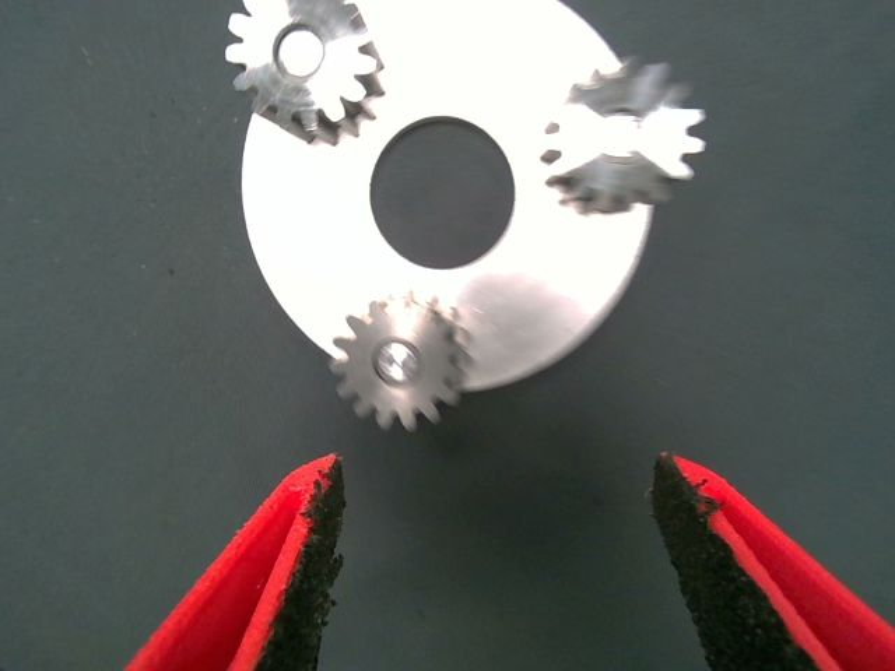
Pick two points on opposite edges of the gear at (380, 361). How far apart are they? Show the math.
Actual size ~ 3.7 cm
Opposite edges: (333, 359), (462, 367)
Size in the image = sqrt((462 - 333)**2 + (367 - 359)**2) = 129 px
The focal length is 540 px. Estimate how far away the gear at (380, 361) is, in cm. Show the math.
Distance from the camera = focal length * actual size / size in the image = 540 * 3.7 / 129 = 15.5 cm
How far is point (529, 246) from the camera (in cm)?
18.0
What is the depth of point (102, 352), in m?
0.197
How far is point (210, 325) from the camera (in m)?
0.193
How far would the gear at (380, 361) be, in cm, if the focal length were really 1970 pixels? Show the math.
Distance from the camera = focal length * actual size / size in the image = 1970 * 3.7 / 129 = 56.5 cm
